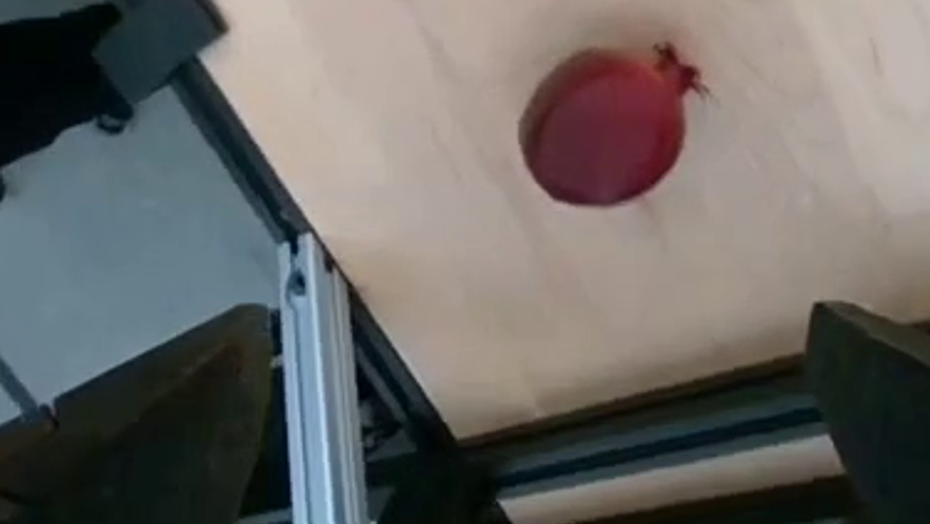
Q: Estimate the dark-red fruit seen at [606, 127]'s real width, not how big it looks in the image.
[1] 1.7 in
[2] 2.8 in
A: 1
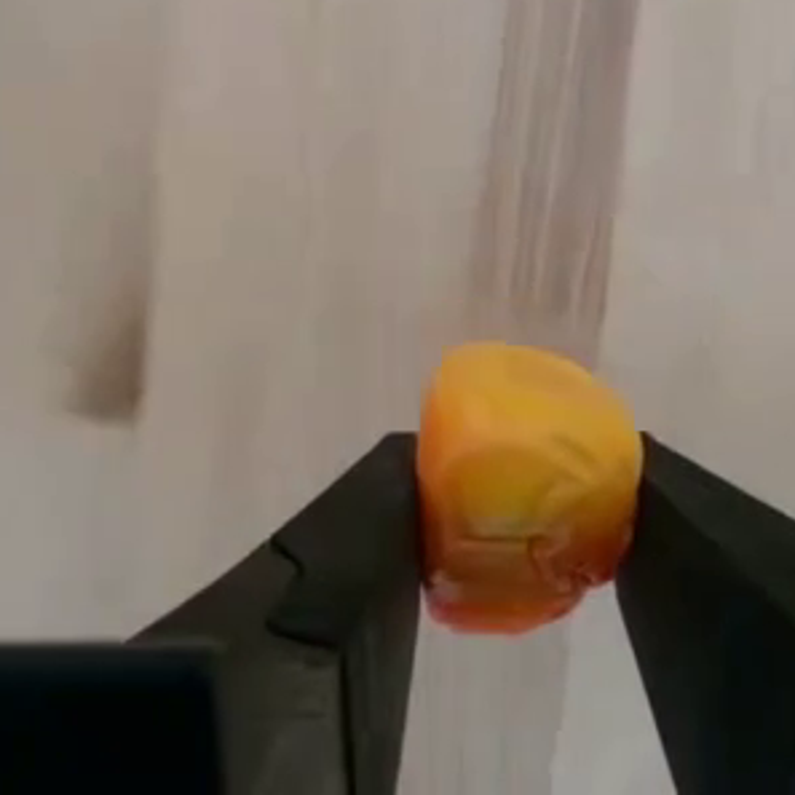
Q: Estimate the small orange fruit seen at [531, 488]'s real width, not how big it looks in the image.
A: 0.9 in
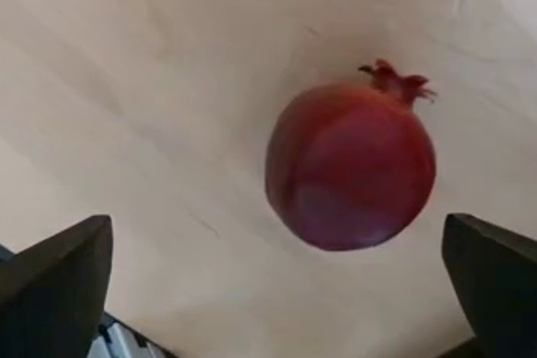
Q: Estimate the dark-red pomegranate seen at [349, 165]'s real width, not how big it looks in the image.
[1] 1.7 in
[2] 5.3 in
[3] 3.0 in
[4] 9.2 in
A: 1
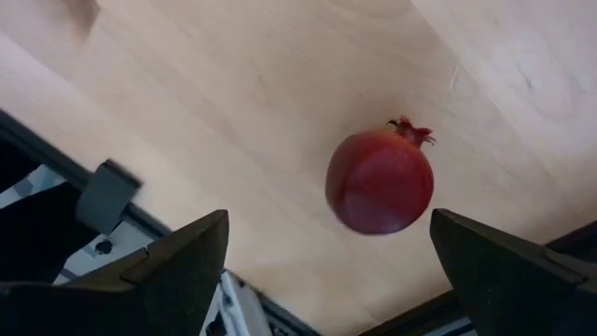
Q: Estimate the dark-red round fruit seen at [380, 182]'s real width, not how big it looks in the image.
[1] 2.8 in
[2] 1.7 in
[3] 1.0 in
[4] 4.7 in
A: 2
